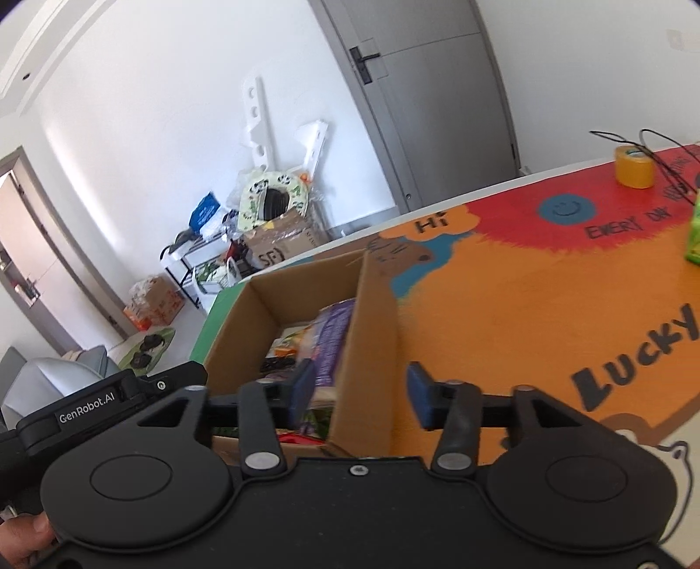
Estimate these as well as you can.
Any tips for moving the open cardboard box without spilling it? Keep it upright and support it from underneath, since the top is open and there are items inside.
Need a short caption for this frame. Gripper at a brightly painted table
Which one is closer up, the purple packet at (333, 337) or the spot at pixel (441, 395)? the spot at pixel (441, 395)
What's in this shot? A black two-fingered gripper faces an open cardboard box of packaged items on a colorful painted table, with doors and a cluttered shelf in the background.
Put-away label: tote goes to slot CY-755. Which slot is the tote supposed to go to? Slot CY-755
